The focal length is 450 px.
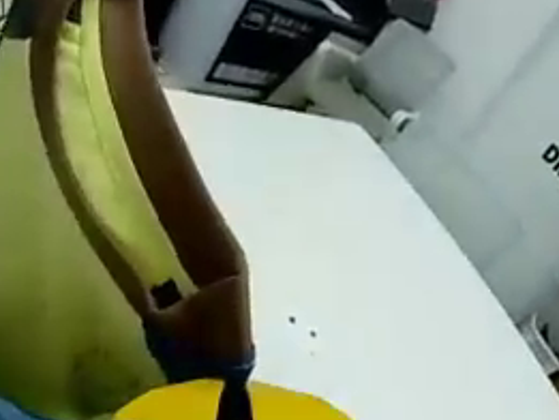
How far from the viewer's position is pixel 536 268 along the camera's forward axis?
2.348 metres

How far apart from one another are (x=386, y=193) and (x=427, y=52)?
1.638 m

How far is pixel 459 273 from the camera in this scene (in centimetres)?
92.4

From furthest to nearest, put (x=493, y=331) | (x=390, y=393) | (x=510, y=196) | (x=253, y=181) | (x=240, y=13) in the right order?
(x=510, y=196) > (x=240, y=13) > (x=493, y=331) > (x=253, y=181) > (x=390, y=393)

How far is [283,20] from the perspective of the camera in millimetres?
2292

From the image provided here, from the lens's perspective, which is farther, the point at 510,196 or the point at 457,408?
the point at 510,196

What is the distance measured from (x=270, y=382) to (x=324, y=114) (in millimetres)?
2070

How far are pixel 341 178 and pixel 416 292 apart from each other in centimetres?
28.1

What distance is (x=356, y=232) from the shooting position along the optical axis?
80.2 centimetres

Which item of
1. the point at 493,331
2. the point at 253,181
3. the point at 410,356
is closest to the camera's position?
the point at 410,356

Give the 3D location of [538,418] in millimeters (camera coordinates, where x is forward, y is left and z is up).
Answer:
(710, -516, -411)

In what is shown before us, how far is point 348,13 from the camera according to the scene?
8.471ft

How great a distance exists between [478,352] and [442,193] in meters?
0.502

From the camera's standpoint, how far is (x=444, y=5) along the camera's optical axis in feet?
7.833

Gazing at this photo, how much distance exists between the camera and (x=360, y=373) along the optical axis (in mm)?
561

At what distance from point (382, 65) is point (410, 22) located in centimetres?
34.4

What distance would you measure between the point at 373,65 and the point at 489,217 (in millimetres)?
1612

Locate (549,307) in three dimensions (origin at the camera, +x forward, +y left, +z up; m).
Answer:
(2.272, -1.594, -0.591)

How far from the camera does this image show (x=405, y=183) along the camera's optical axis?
1102 mm

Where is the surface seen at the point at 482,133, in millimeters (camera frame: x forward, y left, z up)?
(2534, -1251, 435)

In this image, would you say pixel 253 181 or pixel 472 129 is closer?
pixel 253 181

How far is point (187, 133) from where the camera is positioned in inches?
28.58

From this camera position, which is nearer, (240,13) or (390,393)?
(390,393)
